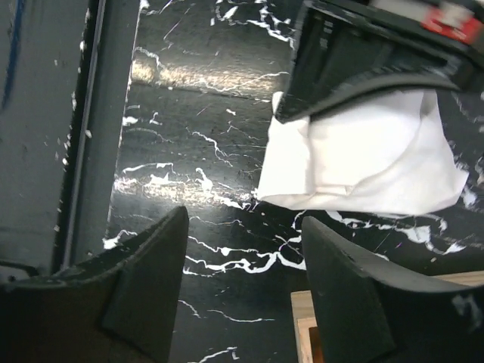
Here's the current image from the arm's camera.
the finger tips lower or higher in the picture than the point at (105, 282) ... higher
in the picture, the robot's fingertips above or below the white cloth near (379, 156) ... below
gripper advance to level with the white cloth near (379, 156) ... 7 cm
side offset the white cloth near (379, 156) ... right: 10 cm
